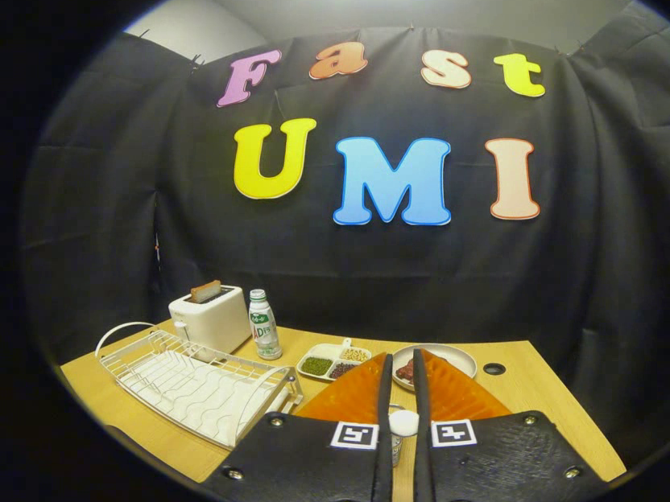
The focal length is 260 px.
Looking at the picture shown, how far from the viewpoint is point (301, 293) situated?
0.85 metres

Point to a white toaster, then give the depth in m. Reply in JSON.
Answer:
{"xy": [210, 315], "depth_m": 0.549}

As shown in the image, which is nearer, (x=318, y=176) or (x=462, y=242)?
(x=462, y=242)

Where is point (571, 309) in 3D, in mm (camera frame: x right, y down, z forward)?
(756, 234, 590)

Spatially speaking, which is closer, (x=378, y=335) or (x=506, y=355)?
(x=506, y=355)

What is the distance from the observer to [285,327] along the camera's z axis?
80.7cm

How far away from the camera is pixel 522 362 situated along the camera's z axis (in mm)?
469

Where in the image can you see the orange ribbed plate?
(464, 396)

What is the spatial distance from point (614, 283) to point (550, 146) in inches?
22.33

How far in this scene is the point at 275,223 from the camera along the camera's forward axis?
846 mm

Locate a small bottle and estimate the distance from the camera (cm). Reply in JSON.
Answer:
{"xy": [262, 323], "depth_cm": 58.1}

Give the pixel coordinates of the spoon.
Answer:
(403, 422)

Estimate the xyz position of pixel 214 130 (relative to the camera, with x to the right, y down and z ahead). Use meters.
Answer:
(-0.519, -0.525, 0.871)

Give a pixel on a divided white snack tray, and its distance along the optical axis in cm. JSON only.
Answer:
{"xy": [331, 361], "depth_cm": 58.2}

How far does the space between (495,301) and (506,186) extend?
42.4cm

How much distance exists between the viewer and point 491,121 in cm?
64.1

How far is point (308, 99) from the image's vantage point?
30.67 inches

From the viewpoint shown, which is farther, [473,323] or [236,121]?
[236,121]

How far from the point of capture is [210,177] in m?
0.89

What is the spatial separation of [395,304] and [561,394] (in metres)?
0.56

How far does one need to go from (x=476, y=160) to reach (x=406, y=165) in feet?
0.72

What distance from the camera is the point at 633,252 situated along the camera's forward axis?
37.6 cm

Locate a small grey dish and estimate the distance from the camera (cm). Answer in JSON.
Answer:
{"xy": [462, 360], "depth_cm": 52.5}
